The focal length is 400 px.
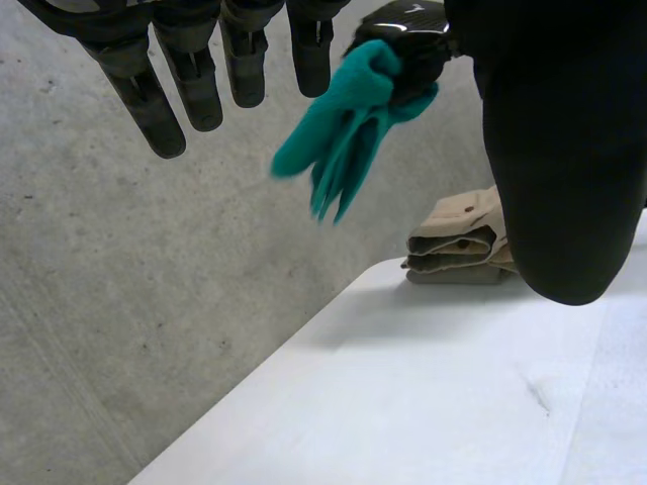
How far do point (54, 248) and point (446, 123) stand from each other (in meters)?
1.220

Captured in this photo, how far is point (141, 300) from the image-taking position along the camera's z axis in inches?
24.83

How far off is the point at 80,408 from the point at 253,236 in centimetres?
39.7

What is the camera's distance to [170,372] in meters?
0.642

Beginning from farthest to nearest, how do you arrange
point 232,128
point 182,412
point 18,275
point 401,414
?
point 232,128 > point 182,412 > point 18,275 > point 401,414

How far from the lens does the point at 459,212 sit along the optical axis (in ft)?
2.211

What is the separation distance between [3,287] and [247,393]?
0.379 m

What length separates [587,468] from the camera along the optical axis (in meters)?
0.284

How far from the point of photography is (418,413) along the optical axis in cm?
41.5

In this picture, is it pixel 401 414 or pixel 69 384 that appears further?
pixel 69 384

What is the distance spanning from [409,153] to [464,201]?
52.9 cm

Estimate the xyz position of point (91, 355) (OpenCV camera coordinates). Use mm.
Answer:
(-339, 159, 573)

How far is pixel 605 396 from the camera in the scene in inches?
13.01

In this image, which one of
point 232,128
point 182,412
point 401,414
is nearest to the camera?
point 401,414

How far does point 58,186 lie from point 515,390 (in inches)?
25.67

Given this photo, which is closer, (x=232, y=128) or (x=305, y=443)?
(x=305, y=443)

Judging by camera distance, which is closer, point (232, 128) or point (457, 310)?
point (457, 310)

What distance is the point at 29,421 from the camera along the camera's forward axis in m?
0.515

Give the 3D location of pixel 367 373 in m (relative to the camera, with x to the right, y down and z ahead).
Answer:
(0.058, 0.171, 0.533)

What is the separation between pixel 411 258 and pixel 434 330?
0.544ft

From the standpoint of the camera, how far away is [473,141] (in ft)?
4.888

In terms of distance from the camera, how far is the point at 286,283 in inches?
32.37

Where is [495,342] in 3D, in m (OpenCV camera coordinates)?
(0.201, 0.113, 0.464)
